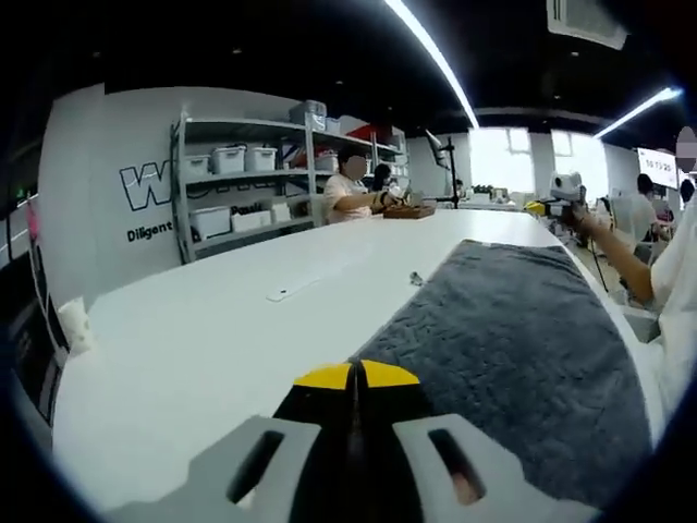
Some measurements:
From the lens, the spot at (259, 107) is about 2.47 m away.
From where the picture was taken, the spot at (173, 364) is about 0.20 m away.
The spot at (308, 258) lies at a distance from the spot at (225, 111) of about 2.79 m.
